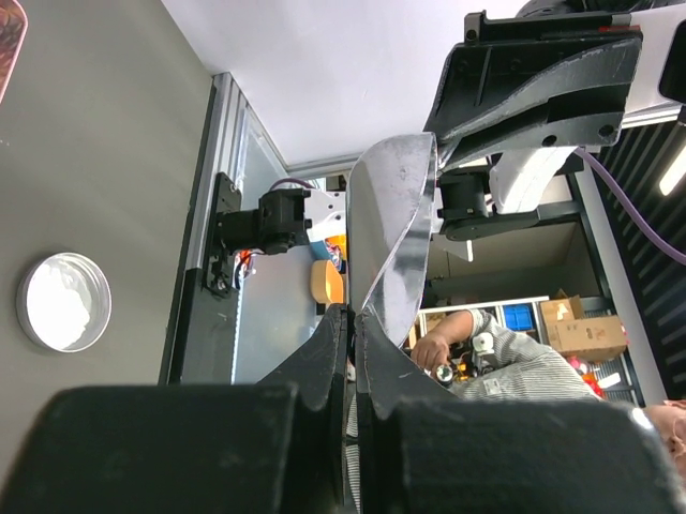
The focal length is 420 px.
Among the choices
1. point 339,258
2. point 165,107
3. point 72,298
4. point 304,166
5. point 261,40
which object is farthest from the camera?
point 339,258

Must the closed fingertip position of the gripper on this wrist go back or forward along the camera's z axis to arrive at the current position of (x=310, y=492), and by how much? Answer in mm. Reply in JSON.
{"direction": "back", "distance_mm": 94}

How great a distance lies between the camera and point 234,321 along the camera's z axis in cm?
65.9

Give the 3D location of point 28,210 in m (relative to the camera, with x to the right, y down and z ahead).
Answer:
(-0.269, -0.040, 0.348)

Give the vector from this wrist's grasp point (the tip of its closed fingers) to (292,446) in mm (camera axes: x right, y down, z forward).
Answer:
(-6, -2, -111)

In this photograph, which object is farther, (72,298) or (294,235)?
(294,235)

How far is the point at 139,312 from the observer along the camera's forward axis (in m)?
0.46

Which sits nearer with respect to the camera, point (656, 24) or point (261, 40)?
point (656, 24)

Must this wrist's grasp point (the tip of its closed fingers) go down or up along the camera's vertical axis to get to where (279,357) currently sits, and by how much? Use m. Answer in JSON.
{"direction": "down", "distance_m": 0.173}

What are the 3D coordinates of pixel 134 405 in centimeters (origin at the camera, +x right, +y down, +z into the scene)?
(-1.7, 1.2, 3.3)

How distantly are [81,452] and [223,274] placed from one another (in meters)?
0.62

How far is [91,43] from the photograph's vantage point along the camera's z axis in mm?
440

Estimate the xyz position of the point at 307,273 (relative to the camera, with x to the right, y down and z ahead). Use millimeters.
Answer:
(-101, 39, 1025)

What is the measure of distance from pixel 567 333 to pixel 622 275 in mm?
964

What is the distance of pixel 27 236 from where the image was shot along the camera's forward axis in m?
0.34

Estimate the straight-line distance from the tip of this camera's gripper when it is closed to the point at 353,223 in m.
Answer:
0.03

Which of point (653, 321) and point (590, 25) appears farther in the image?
point (653, 321)

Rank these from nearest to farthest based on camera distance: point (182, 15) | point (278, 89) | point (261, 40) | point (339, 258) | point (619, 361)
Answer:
1. point (182, 15)
2. point (261, 40)
3. point (278, 89)
4. point (339, 258)
5. point (619, 361)

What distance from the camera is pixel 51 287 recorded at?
1.165ft

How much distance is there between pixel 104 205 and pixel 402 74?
1.817 ft

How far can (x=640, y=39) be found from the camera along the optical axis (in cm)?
22.0

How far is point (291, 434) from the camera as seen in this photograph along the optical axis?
3.7 centimetres

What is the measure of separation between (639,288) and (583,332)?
860mm

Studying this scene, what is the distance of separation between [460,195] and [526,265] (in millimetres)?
3985

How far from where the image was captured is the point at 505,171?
49.9cm

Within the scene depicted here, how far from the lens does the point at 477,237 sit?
1.987 ft

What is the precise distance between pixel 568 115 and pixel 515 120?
0.106 ft
